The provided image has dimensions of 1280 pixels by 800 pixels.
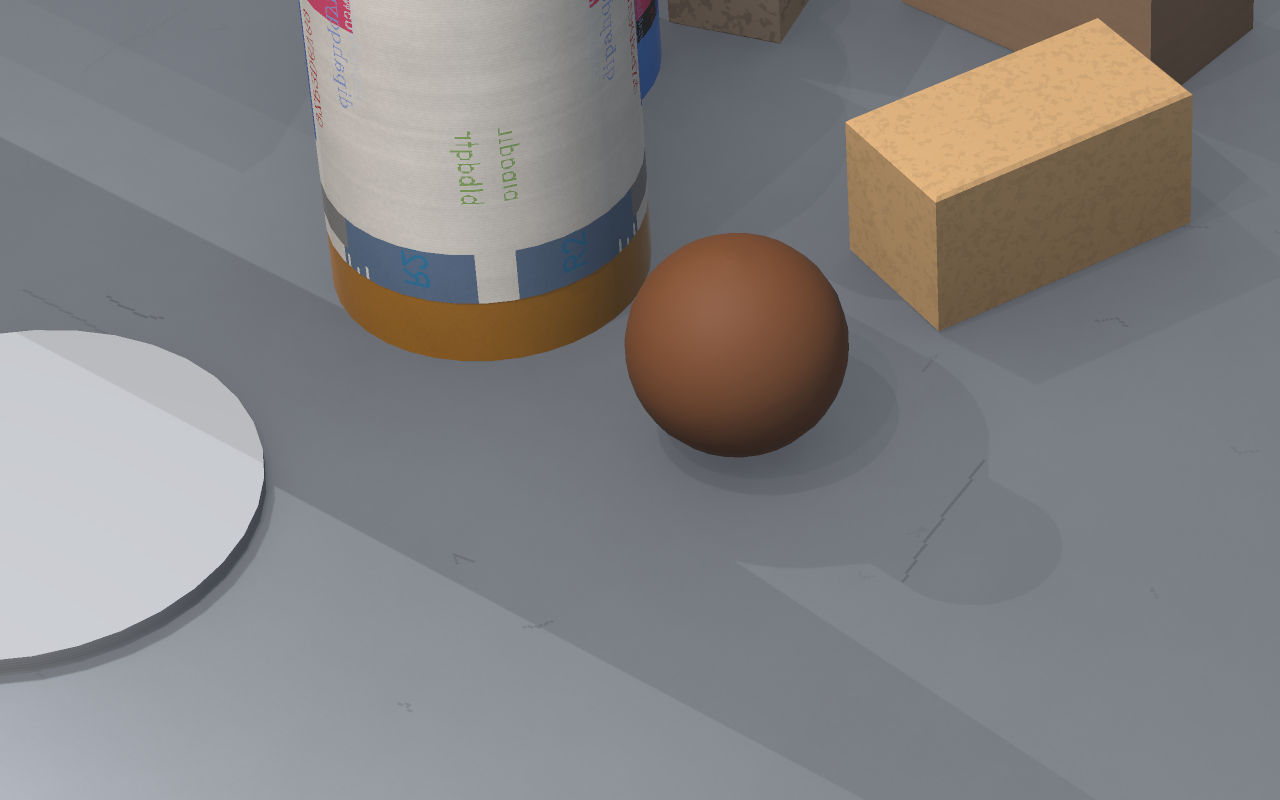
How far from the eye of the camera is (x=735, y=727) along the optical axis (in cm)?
91.3

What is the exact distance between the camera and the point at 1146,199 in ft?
3.316

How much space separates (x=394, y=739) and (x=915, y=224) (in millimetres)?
159

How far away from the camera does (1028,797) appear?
0.895m

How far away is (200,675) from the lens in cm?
93.3

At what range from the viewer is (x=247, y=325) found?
1015 mm

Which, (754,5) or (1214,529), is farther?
(754,5)

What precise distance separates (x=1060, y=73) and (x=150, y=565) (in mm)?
213

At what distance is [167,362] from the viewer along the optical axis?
3.281 ft

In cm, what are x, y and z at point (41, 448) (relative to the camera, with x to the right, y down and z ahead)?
(-11.9, 1.0, 98.1)

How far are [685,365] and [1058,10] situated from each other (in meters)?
0.156

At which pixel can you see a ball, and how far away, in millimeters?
(736, 344), 943 millimeters

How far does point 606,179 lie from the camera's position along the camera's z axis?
3.239 ft

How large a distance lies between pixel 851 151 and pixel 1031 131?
0.037 m

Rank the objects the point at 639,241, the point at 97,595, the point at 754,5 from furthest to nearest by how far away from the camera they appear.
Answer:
1. the point at 754,5
2. the point at 639,241
3. the point at 97,595

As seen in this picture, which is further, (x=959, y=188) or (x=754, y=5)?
(x=754, y=5)

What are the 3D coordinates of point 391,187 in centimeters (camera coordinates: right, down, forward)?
(-4.9, -4.2, 97.8)

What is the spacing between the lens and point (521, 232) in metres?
0.982
